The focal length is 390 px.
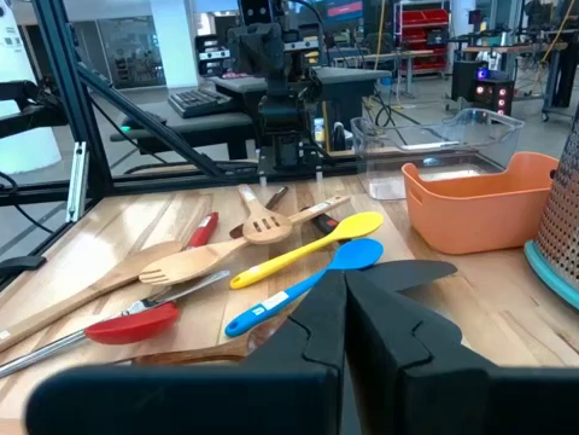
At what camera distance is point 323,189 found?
0.702 metres

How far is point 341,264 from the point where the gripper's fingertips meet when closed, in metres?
0.326

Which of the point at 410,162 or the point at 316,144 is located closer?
the point at 410,162

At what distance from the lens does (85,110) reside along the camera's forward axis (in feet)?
2.283

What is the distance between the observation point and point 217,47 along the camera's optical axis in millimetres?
578

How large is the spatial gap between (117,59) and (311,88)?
525.2 centimetres

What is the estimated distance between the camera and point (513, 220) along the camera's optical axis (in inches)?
16.87

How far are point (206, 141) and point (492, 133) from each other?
70.8 centimetres

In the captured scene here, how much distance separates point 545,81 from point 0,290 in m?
5.755

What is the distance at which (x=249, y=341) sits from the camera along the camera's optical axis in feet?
1.120

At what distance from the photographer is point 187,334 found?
1.227ft

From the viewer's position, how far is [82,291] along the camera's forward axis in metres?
0.445

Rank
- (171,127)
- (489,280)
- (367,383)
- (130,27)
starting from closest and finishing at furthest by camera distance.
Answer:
1. (367,383)
2. (489,280)
3. (171,127)
4. (130,27)

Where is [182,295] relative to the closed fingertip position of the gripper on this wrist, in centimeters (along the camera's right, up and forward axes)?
(-12.6, -6.2, 30.5)

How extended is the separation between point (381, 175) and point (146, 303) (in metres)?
0.395

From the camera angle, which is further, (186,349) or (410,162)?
(410,162)

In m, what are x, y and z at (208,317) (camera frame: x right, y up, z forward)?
(-0.081, -0.100, 0.396)

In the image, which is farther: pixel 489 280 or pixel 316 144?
pixel 316 144

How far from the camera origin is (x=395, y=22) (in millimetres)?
4892

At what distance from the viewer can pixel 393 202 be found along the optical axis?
2.042ft

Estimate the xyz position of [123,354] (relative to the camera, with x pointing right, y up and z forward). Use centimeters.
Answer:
(-14.8, -12.2, 35.5)

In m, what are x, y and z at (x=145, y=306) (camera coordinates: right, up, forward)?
(-0.147, -0.091, 0.407)

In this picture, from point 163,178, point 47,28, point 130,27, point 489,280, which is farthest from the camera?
point 130,27

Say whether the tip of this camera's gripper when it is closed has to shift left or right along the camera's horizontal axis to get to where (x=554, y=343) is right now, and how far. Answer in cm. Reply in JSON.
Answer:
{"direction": "right", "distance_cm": 20.9}

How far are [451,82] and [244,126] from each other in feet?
15.729

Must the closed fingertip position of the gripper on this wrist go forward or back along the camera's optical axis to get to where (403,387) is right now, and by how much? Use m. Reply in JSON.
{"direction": "back", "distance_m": 0.052}

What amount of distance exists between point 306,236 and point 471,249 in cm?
20.9
